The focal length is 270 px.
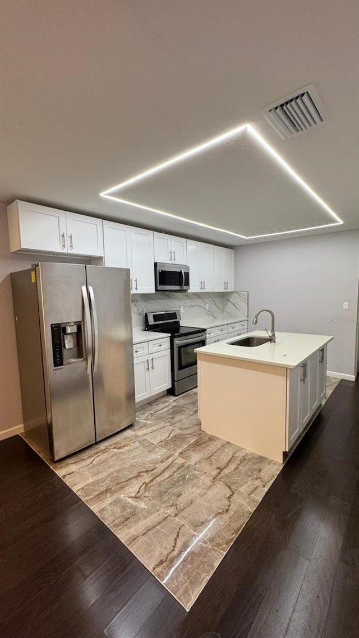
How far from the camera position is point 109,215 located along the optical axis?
10.5 ft

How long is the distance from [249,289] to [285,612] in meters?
4.70

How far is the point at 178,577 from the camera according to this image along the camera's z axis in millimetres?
1399

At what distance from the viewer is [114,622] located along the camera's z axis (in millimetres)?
1218

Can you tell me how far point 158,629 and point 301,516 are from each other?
3.50ft

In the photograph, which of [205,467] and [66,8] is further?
[205,467]

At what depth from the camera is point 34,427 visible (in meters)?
2.67

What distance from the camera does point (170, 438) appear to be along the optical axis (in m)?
2.73

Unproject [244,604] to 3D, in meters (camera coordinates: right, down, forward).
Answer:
(0.31, 1.35, 1.27)

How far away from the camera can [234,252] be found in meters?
5.57

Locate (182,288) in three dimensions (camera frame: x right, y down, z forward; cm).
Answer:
(5, -46, 411)

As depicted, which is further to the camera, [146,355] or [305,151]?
[146,355]

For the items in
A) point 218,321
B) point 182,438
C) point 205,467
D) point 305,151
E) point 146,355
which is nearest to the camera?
point 305,151

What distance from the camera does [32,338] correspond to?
97.2 inches

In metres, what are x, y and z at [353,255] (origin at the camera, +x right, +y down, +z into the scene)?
(2.71, -0.98, 4.20)

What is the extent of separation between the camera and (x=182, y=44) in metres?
1.04

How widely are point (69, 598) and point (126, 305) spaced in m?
2.13

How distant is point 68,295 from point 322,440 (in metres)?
2.78

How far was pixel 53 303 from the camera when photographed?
2.29m

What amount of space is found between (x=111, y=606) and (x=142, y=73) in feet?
8.01

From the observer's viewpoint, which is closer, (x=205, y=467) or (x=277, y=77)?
(x=277, y=77)

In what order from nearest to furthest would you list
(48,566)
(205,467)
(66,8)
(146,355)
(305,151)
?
1. (66,8)
2. (48,566)
3. (305,151)
4. (205,467)
5. (146,355)

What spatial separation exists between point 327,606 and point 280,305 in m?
4.26
